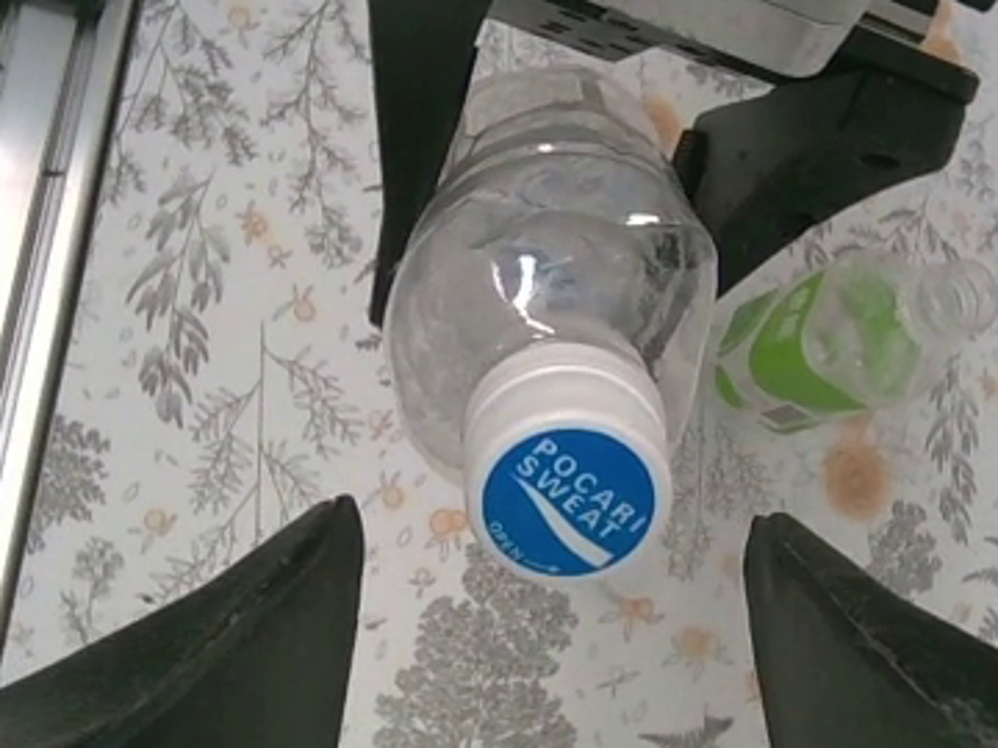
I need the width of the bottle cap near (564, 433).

The bottle cap near (564, 433) has a width of 0.028m.

